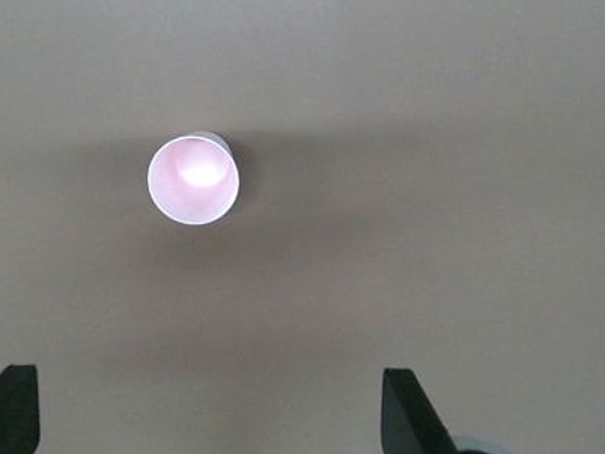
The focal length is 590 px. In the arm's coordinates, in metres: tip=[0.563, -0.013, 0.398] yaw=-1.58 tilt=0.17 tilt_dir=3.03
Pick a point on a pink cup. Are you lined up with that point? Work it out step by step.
Pink cup: at (193, 173)
Going straight down, the gripper lands at: (245, 120)
Offset right in the image ~ -0.052 m
Offset up in the image ~ -0.050 m
Image right, in the arm's axes = (cos(yaw), sin(yaw)) = (cos(-1.58), sin(-1.58)) = (-0.009, -1.000)
Image up, in the arm's axes = (-sin(yaw), cos(yaw)) = (1.000, -0.009)
Move = offset right * image right + offset up * image up = -0.052 * (-0.009, -1.000) + (-0.050) * (1.000, -0.009) = (-0.050, 0.052) m
Goal = tip + move = (0.563, -0.013) + (-0.050, 0.052) = (0.513, 0.039) m
Distance to move = sqrt((-0.050)**2 + 0.052**2) = 0.072 m
Lined up (within 0.02 m)? 0.072 >= 0.02, so no
